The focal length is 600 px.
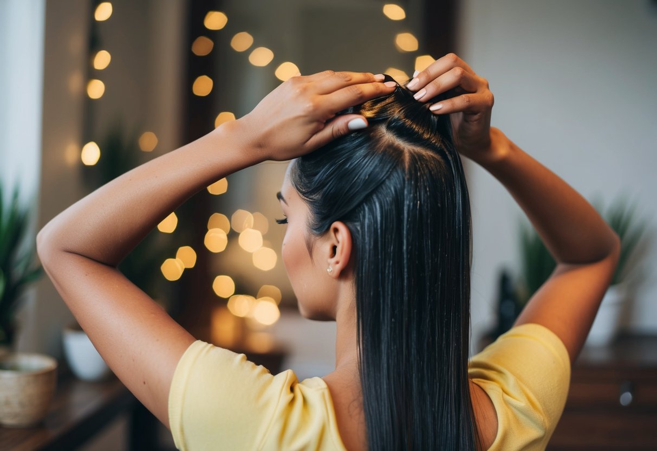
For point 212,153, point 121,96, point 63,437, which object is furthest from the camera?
point 121,96

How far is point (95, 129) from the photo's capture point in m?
2.18

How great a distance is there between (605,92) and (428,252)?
2273 millimetres

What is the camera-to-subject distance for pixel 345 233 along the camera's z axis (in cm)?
75

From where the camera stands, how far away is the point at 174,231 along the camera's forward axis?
8.22 feet

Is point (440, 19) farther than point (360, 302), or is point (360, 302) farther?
point (440, 19)

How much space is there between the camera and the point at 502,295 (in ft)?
7.57

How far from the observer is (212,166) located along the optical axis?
73 centimetres

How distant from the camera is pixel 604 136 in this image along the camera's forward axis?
266 centimetres

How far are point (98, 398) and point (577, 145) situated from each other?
2.18 meters

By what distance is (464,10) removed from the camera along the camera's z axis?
2.72m

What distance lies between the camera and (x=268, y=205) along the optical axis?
2984 millimetres

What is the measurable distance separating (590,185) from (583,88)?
1.41 feet

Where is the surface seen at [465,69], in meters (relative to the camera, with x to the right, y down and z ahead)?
(0.18, -0.21, 0.80)

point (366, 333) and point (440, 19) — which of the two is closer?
point (366, 333)

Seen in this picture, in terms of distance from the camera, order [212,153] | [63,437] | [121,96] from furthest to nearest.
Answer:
[121,96] → [63,437] → [212,153]

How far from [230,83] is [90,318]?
2351 mm

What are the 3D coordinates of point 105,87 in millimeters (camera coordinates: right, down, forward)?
(-851, -529, 2295)

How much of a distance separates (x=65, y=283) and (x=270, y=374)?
11.1 inches

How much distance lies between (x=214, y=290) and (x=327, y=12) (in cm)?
146

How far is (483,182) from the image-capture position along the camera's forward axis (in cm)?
274

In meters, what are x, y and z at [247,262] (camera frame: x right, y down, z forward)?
(-0.40, 0.18, 2.96)
